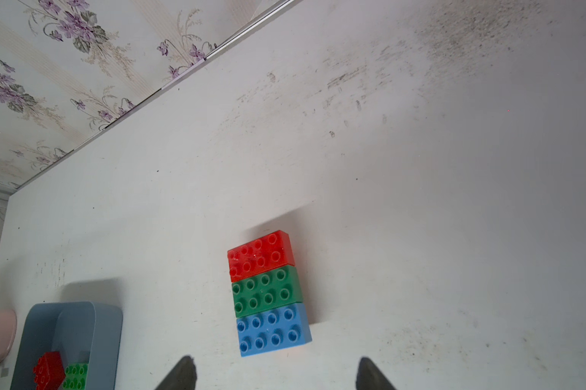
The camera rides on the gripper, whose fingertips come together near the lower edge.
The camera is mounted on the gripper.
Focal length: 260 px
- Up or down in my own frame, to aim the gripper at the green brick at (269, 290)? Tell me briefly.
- Move the gripper down.
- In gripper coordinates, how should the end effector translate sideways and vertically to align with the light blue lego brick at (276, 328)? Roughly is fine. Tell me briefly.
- Move 1 centimetre to the right and 9 centimetres down.
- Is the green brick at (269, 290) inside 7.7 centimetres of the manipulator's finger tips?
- nope
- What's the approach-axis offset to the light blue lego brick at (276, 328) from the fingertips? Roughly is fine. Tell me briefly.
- 10 centimetres or so.
